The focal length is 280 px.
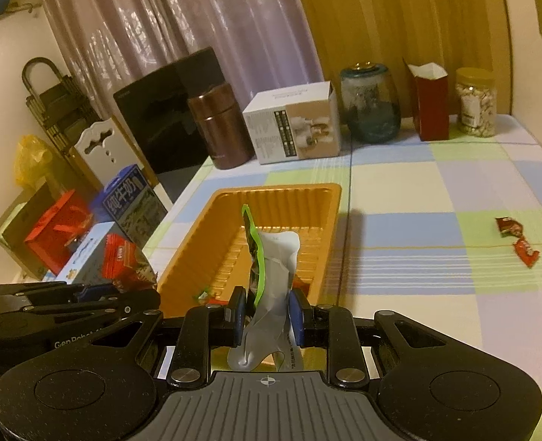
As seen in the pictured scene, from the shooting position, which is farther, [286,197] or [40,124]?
[40,124]

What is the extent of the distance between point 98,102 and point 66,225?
1.336 metres

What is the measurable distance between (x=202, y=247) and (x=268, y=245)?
0.278 m

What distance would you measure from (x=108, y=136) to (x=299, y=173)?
122.9 centimetres

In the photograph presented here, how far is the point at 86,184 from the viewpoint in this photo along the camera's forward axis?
5.351ft

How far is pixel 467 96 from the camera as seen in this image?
0.436 metres

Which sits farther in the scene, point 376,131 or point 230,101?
point 230,101

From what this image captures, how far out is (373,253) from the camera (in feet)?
1.178

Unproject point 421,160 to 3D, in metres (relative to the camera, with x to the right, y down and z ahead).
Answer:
(0.287, -0.115, 0.475)

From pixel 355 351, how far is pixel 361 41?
0.656 meters

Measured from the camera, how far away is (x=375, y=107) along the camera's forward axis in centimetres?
50.2

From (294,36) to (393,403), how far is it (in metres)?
1.518

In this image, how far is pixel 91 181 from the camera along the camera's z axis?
3.895ft

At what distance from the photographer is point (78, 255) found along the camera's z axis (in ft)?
2.429

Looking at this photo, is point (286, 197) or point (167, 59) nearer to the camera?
point (286, 197)

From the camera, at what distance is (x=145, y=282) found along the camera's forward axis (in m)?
0.208

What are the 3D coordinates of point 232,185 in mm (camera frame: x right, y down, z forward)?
(-82, -75, 600)

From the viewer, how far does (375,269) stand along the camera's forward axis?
0.340m

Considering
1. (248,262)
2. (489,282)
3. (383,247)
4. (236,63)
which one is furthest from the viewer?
(236,63)

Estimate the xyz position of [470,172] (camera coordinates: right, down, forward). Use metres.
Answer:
(0.358, -0.089, 0.408)

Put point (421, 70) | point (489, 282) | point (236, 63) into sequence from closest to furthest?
point (489, 282)
point (421, 70)
point (236, 63)

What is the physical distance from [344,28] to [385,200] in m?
0.406

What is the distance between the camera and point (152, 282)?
214mm
